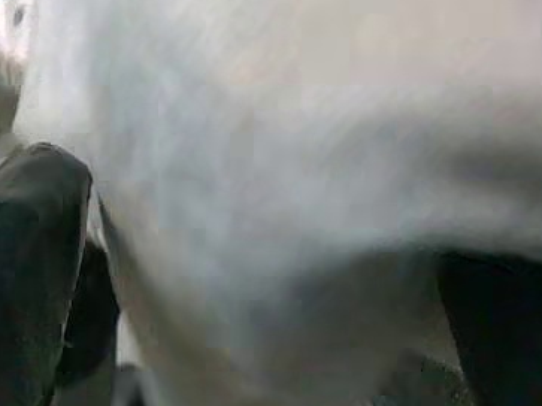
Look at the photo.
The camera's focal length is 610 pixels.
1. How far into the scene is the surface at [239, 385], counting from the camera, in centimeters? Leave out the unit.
10
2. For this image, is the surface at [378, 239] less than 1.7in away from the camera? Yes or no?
no
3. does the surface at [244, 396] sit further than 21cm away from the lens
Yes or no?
no
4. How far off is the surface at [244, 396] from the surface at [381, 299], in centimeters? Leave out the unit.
4
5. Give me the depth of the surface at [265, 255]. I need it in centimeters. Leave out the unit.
7
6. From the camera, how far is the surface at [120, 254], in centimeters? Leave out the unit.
10
